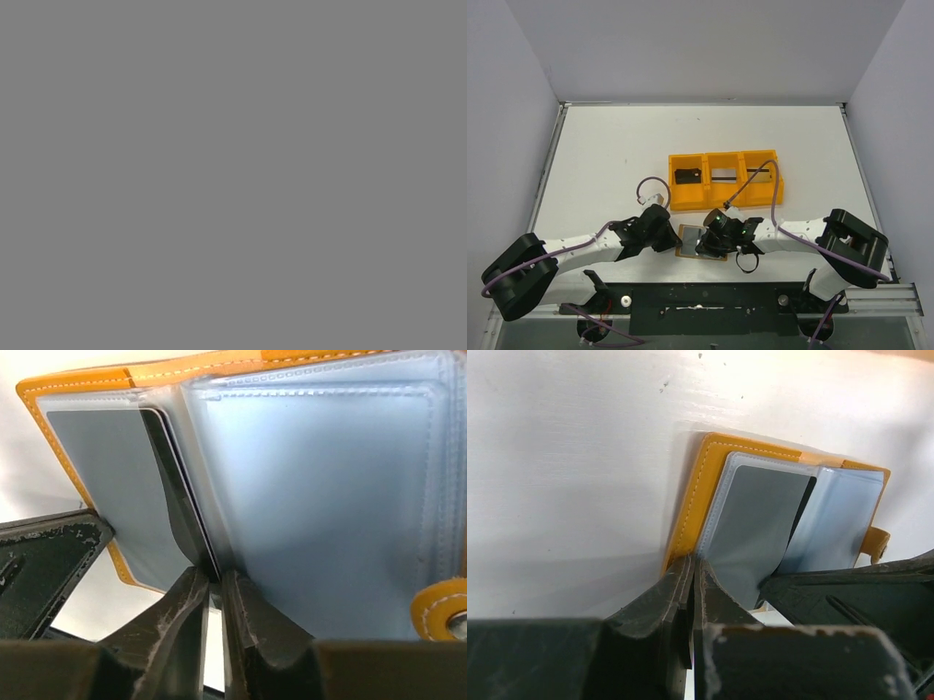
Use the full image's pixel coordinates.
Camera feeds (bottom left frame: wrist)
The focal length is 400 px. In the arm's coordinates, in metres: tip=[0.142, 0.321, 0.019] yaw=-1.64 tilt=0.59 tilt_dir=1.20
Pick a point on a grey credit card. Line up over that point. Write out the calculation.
Grey credit card: at (111, 483)
Where the gripper would land: (215, 575)
Gap right in the picture ~ -0.048 m
Gap up in the picture ~ 0.024 m
Picture right, in the arm's axes = (cos(yaw), sin(yaw)) = (cos(-1.64), sin(-1.64)) = (-0.069, -0.998)
Picture up, in the arm's axes = (-sin(yaw), cos(yaw)) = (0.998, -0.069)
Move = gap right * picture right + gap up * picture up = -0.048 * (-0.069, -0.998) + 0.024 * (0.998, -0.069) = (0.027, 0.046) m
New position = tip + move = (0.142, 0.321) + (0.027, 0.046) = (0.169, 0.367) m
Distance to move = sqrt(0.027**2 + 0.046**2) = 0.053 m
Lined up before moving (within 0.02 m)? 0.053 >= 0.02, so no
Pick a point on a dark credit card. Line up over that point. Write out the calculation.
Dark credit card: at (177, 487)
Where the gripper would land: (215, 575)
Gap right in the picture ~ -0.013 m
Gap up in the picture ~ 0.035 m
Picture right, in the arm's axes = (cos(yaw), sin(yaw)) = (cos(-1.64), sin(-1.64)) = (-0.069, -0.998)
Picture up, in the arm's axes = (-sin(yaw), cos(yaw)) = (0.998, -0.069)
Move = gap right * picture right + gap up * picture up = -0.013 * (-0.069, -0.998) + 0.035 * (0.998, -0.069) = (0.036, 0.011) m
New position = tip + move = (0.142, 0.321) + (0.036, 0.011) = (0.178, 0.332) m
Distance to move = sqrt(0.036**2 + 0.011**2) = 0.038 m
Lined up before moving (within 0.02 m)? 0.038 >= 0.02, so no
